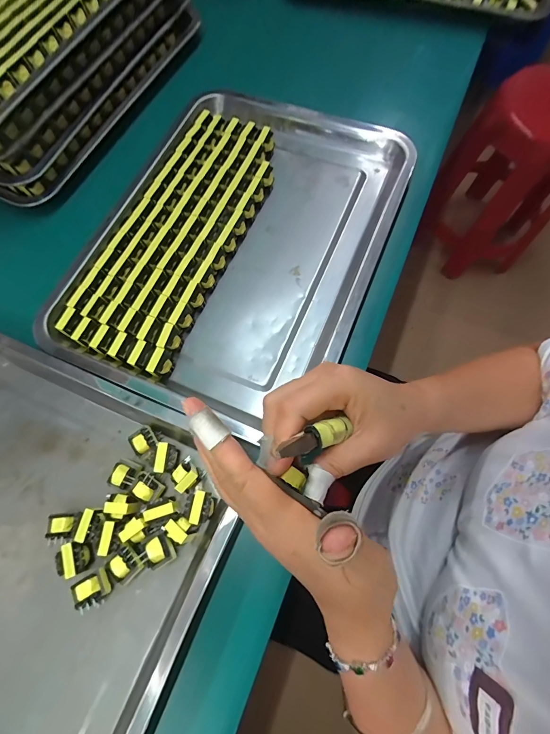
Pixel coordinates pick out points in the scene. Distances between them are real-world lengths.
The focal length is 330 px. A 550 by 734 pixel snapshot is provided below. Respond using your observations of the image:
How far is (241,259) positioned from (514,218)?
116.7 centimetres

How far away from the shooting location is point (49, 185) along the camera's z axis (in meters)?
0.407

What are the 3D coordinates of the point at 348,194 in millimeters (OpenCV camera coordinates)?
(85, -200, 387)

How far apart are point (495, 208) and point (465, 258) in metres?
0.230

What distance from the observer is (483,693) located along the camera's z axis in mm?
199

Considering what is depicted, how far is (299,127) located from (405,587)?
534 mm

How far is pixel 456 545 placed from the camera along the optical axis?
27.5 centimetres

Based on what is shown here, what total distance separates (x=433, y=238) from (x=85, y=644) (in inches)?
55.06

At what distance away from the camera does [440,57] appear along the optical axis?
575mm

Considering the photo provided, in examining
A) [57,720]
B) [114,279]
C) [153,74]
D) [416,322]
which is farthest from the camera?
[416,322]

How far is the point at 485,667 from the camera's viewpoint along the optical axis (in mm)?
207

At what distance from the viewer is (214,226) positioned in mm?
354

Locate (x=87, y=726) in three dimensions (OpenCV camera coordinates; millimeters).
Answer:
(-132, 252, 234)

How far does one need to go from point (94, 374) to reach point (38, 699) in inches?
9.59

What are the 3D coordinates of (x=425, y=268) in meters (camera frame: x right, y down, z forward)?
(0.565, -0.371, 1.256)

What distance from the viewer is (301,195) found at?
0.387 metres

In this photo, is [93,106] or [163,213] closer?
[163,213]

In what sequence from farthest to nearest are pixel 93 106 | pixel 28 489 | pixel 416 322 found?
pixel 416 322, pixel 93 106, pixel 28 489

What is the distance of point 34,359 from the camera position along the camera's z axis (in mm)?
309

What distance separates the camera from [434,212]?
1178 mm

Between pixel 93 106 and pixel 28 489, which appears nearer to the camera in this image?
pixel 28 489

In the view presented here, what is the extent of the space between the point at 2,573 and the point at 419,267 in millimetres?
1343

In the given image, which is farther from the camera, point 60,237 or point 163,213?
point 60,237
